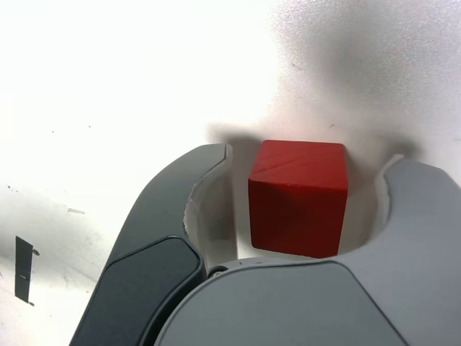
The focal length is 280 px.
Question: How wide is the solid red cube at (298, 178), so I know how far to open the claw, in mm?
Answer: 39

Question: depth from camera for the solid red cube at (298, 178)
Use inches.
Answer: 4.6

